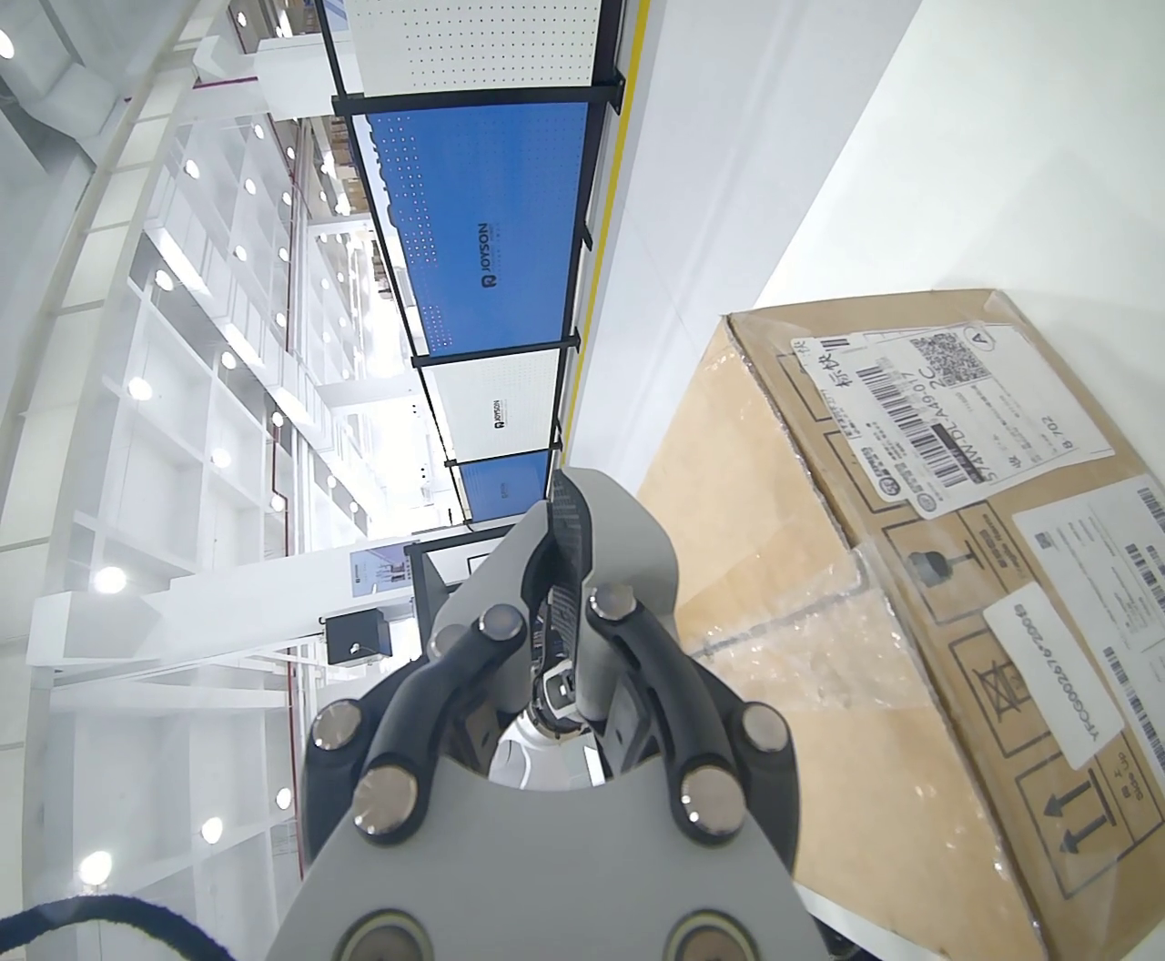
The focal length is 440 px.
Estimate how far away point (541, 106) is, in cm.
169.5
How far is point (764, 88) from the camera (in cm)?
107.6
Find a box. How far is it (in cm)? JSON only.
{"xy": [965, 695], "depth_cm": 11.6}
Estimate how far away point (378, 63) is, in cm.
153.0
